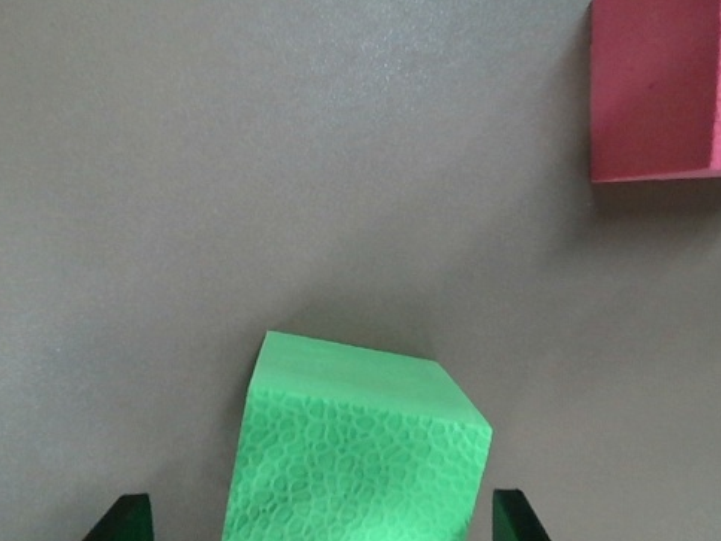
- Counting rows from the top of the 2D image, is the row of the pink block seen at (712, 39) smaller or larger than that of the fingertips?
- smaller
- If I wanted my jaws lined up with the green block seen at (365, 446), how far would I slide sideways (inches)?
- right by 0.5 in
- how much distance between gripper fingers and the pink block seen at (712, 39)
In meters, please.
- 0.155 m
